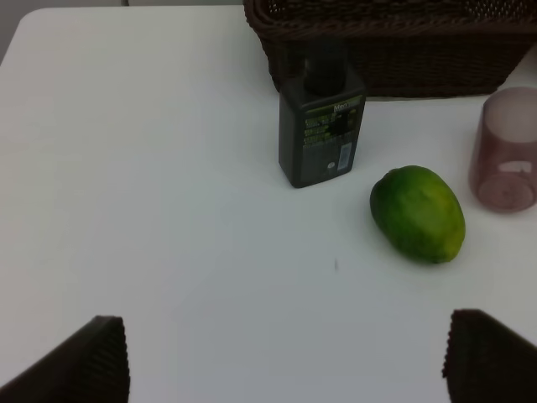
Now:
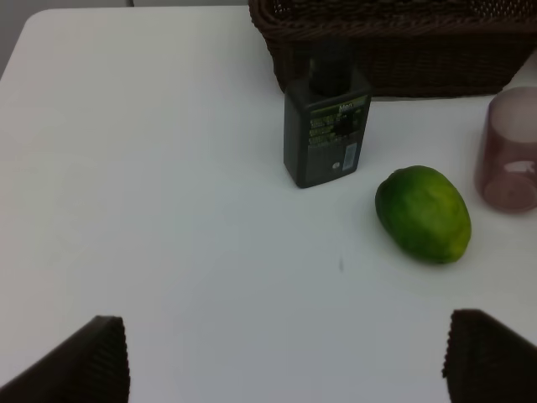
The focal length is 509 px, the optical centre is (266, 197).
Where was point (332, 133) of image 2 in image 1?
[327, 132]
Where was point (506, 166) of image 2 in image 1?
[500, 166]
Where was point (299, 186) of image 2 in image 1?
[294, 186]
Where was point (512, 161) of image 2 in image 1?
[506, 161]
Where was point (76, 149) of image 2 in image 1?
[71, 148]
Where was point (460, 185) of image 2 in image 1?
[454, 184]
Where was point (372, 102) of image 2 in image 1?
[367, 102]
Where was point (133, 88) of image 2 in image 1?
[128, 88]
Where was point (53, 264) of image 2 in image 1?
[47, 264]
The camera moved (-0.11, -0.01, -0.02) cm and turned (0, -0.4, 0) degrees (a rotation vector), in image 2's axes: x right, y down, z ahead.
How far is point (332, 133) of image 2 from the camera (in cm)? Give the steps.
Same point in image 1: (327, 132)
Lens distortion: small
Without the rotation = (327, 132) rotated by (0, 0.4, 0) degrees = (331, 132)
Parallax in x = 331 - 332 = -1 px, too small to triangulate
Depth by eye ≈ 35.5 cm
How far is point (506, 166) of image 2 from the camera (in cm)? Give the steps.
Same point in image 1: (500, 166)
Lens distortion: small
Without the rotation = (500, 166) rotated by (0, 0.4, 0) degrees = (504, 166)
Parallax in x = 504 - 506 = -2 px, too small to triangulate
Depth by eye ≈ 35.1 cm
